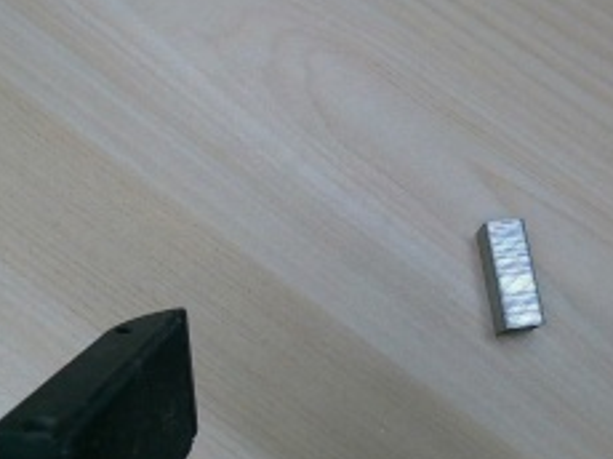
the staple strip length - 3.4 cm
measured depth of the staple strip - 17.6 cm
the staple strip real width - 1.4 cm
